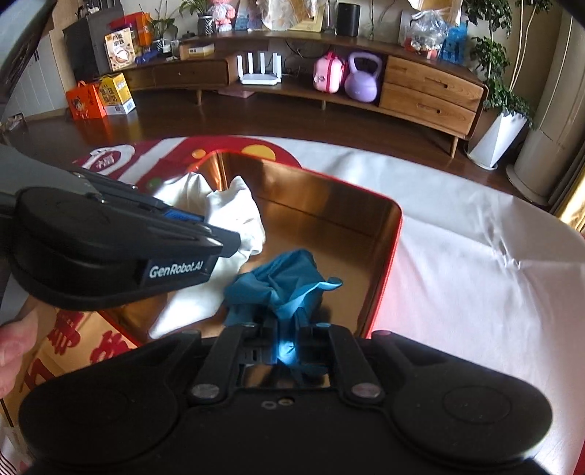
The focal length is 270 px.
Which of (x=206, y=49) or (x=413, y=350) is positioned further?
(x=206, y=49)

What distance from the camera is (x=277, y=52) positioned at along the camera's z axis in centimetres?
130.0

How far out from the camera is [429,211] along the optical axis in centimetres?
28.4

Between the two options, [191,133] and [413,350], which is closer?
[413,350]

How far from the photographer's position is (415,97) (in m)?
1.07

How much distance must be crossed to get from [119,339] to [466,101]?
1.50 m

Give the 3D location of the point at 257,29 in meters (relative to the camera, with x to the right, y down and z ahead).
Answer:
(-0.177, -1.290, 1.208)

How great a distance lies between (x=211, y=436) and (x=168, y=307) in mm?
133

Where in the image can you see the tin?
(384, 263)

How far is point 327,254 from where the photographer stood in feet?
0.80

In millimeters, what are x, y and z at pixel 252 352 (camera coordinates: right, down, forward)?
(-13, 38, 96)

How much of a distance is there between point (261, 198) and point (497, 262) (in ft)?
0.89

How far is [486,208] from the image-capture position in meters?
0.29

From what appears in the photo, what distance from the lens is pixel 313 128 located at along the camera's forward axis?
4.338ft

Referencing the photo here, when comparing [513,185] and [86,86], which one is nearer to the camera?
[513,185]

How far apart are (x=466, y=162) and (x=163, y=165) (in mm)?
1522

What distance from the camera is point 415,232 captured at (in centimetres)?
26.2

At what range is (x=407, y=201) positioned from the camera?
0.966 feet
